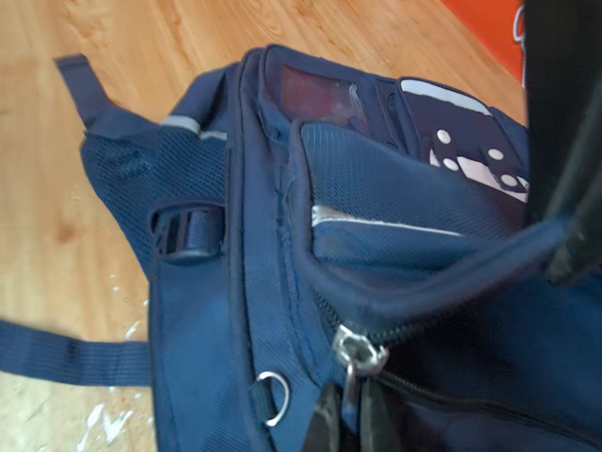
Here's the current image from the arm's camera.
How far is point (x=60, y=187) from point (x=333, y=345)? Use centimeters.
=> 29.8 cm
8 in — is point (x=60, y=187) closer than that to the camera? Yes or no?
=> no
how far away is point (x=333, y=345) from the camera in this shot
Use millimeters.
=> 96 mm
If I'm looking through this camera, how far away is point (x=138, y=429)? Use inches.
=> 9.4 in
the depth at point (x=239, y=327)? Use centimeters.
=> 15.7 cm
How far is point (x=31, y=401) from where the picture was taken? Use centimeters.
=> 24.1 cm
